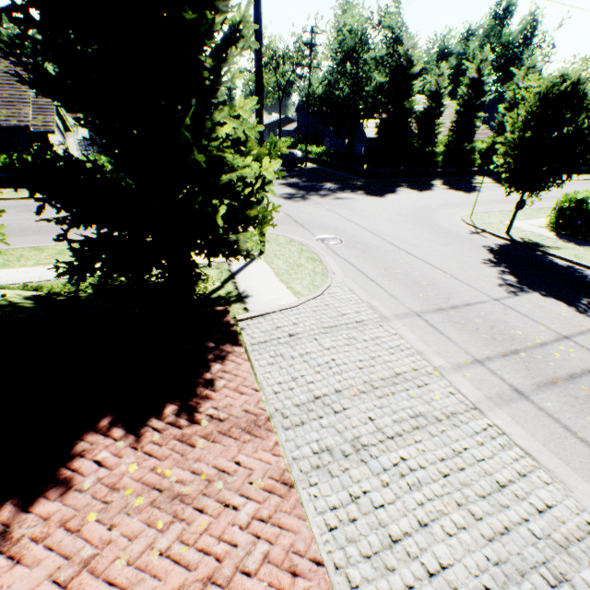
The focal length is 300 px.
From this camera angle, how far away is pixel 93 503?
3244 millimetres

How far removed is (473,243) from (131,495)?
1385 cm

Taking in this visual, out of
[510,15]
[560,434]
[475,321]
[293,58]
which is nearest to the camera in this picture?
[560,434]

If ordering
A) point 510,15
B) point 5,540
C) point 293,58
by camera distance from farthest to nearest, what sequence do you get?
point 510,15 > point 293,58 > point 5,540

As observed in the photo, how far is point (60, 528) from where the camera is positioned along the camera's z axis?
3004 millimetres

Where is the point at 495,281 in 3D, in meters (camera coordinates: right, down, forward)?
(6.31, -0.42, 9.29)

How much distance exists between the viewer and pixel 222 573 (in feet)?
9.57

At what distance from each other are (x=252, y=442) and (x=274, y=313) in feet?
11.2

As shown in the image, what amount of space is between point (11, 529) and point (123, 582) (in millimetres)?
1285

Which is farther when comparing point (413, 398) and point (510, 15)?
point (510, 15)

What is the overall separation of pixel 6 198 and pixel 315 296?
1920cm

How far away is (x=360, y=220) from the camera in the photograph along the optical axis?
15.0 m

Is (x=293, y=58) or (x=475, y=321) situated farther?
(x=293, y=58)

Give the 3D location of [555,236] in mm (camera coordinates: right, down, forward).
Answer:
(11890, -2673, 13469)

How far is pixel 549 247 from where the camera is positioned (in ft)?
39.6

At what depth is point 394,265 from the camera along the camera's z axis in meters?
10.2

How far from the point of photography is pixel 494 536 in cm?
334

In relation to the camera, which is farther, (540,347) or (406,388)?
(540,347)

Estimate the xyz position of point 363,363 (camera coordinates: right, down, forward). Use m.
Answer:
(1.34, 1.34, 5.75)

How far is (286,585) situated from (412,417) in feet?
9.19

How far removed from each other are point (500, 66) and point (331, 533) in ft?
302

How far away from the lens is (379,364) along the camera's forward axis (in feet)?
18.9

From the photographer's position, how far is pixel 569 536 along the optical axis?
11.1 feet
